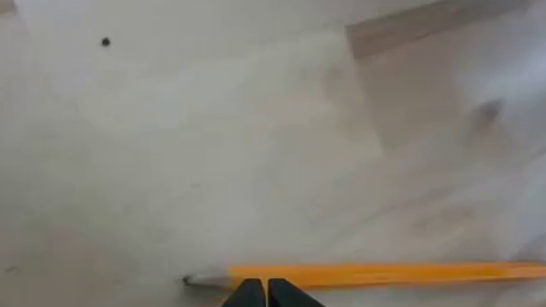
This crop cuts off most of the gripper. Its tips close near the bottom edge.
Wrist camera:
The orange pencil at column 380, row 273: how far in front of the fingers, along the direction the hand points?
3 centimetres
Which side of the fingers is the orange pencil at column 380, row 273 on, and how far over?
Right 4 centimetres
